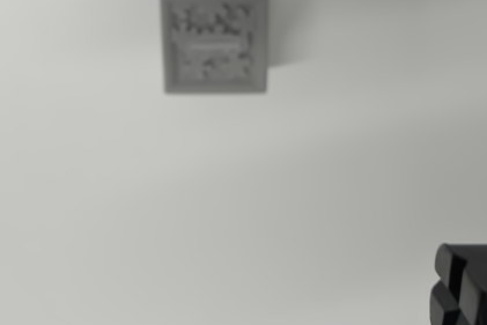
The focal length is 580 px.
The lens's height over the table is 35 centimeters.
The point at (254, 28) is 5 centimeters above the table.
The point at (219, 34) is 5 centimeters above the table.
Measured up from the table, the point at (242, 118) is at 0 centimeters.
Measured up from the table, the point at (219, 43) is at 5 centimeters.
